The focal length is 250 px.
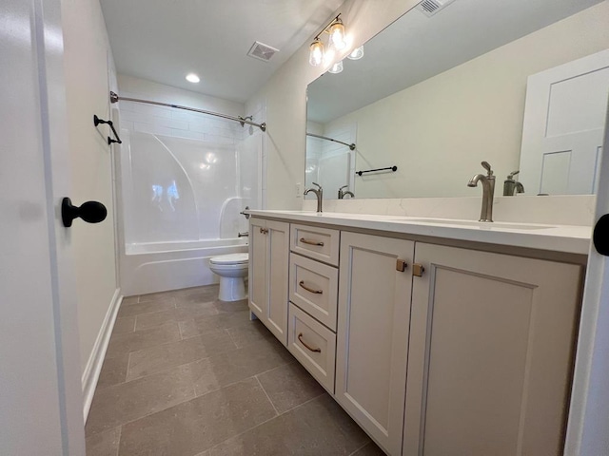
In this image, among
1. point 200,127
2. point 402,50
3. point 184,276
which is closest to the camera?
point 402,50

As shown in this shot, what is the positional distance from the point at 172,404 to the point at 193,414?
13 cm

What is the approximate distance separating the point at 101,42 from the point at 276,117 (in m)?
1.36

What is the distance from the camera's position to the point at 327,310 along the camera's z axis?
107 cm

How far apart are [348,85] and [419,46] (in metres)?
0.50

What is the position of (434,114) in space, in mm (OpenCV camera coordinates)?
(652, -571, 1234)

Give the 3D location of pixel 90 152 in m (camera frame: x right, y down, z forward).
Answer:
(-1.16, -0.41, 1.34)

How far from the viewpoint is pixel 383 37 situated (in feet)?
4.65

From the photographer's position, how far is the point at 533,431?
0.51m

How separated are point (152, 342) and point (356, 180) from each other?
5.67ft

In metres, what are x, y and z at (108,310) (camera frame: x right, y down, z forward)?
(-1.37, 0.58, 1.72)

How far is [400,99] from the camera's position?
4.56 feet

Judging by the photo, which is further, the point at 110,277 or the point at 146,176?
the point at 146,176

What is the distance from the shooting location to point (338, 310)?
100 centimetres

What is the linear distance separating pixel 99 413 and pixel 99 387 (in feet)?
0.62

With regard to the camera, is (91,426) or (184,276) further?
(184,276)

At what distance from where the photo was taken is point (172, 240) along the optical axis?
304 cm

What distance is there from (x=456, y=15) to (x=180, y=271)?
2.87 m

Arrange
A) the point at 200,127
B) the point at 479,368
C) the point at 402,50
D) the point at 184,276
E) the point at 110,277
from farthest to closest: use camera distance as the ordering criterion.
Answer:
the point at 200,127 > the point at 184,276 > the point at 110,277 > the point at 402,50 > the point at 479,368

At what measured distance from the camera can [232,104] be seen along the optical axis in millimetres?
3199

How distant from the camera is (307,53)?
199 cm

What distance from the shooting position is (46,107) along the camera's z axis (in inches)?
17.0

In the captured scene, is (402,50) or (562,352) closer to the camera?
(562,352)
